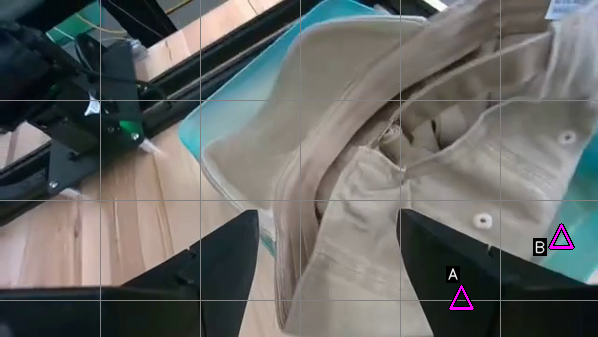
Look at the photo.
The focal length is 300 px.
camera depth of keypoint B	7.5 inches
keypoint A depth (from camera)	2.8 inches
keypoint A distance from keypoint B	6.8 inches
